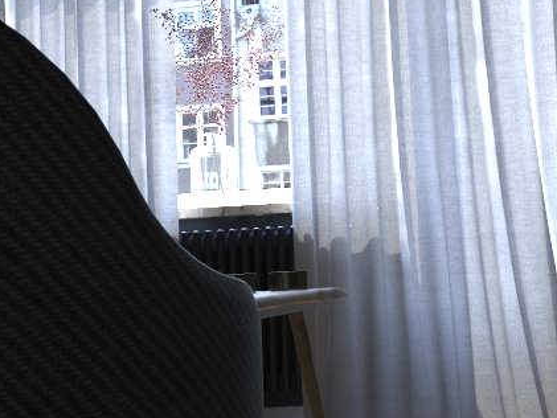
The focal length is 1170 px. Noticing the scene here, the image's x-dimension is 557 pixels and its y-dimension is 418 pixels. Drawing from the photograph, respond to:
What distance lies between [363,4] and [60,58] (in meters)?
1.18

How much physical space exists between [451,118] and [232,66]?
1090mm

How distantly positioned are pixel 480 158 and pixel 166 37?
1284mm

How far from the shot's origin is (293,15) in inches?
169

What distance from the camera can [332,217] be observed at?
13.9 ft

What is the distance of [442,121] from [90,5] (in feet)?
4.65

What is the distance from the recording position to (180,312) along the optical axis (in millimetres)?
952

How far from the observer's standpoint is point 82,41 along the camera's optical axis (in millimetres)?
4493

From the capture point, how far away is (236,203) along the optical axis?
4.59 m

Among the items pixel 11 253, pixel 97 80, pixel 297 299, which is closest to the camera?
pixel 11 253

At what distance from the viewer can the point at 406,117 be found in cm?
413

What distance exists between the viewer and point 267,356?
4.39 m

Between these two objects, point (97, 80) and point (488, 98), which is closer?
point (488, 98)

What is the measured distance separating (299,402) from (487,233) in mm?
995

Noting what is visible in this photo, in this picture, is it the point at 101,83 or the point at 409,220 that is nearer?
the point at 409,220

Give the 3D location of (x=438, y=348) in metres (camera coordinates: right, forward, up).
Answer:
(0.56, 4.07, -0.49)

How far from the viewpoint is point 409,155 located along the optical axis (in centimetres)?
412

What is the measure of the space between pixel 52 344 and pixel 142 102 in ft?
12.0

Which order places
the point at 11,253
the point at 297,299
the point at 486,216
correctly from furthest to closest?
the point at 486,216 > the point at 297,299 > the point at 11,253

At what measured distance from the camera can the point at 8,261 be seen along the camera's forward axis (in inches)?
33.5

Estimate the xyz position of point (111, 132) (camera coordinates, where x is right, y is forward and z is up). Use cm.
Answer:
(-61, 444, 28)

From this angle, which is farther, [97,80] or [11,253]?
[97,80]

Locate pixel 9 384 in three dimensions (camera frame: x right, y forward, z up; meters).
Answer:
(-0.18, 0.85, -0.12)
